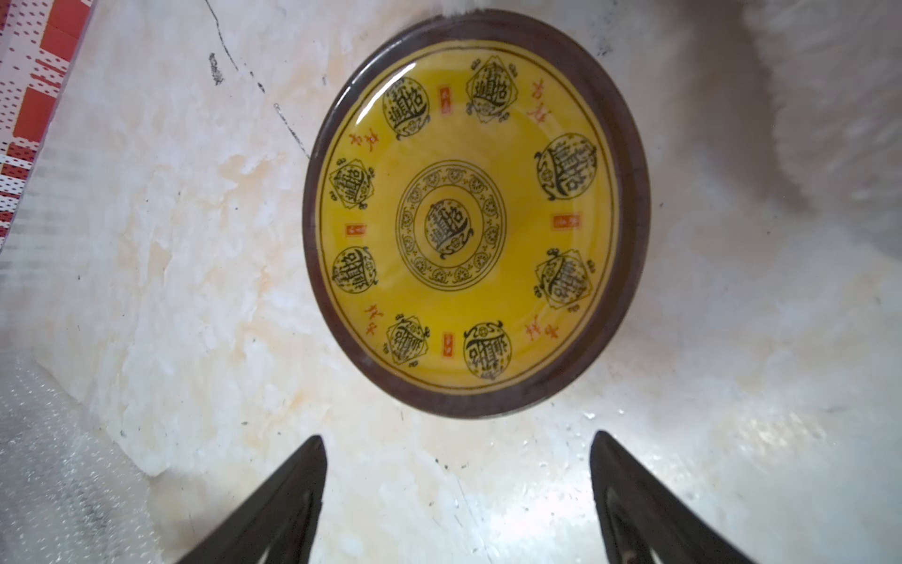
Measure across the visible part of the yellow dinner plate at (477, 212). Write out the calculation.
True span ~ 15.4 cm
Edges: (304, 239), (648, 190)
Span in pixels = sqrt((648 - 304)**2 + (239 - 190)**2) = 347 px
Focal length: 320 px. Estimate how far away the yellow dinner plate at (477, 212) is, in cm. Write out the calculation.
Depth = focal length * true span / span in pixels = 320 * 15.4 / 347 = 14.2 cm
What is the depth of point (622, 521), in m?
0.082
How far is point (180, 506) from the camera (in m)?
0.247
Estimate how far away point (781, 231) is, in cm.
10.5
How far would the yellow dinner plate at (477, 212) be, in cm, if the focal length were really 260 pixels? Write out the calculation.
Depth = focal length * true span / span in pixels = 260 * 15.4 / 347 = 11.5 cm
